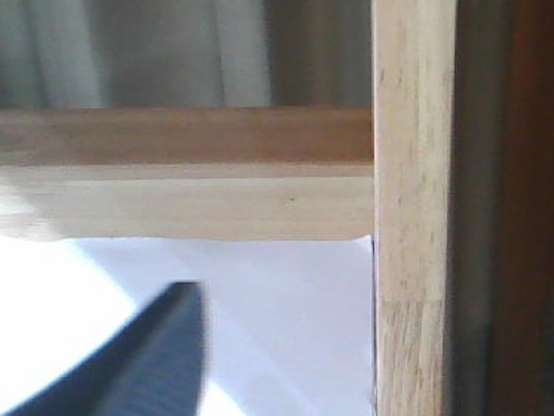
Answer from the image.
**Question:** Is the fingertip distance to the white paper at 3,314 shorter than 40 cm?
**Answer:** Yep.

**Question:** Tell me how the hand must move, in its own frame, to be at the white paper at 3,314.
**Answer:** Left by 16.1 cm, down by 11.3 cm, forward by 17.6 cm.

